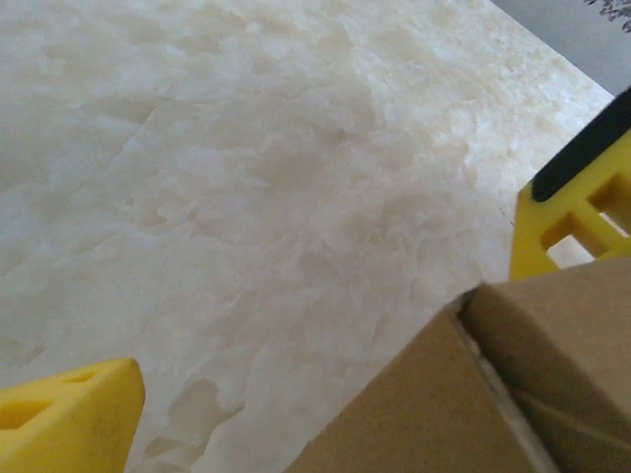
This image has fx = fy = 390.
How far is the point at column 315, row 217 located from the point at column 402, row 311? Use cm. Number only. 8.1
Does the point at column 402, row 311 lie beyond 12 centimeters of the camera? yes
how far away is the point at column 315, row 217 from the camera in this shot
Use cm. Number only. 25.4
What's the spatial distance between the point at column 557, row 141 and the point at column 329, row 137? Use cm. Number only. 25.3
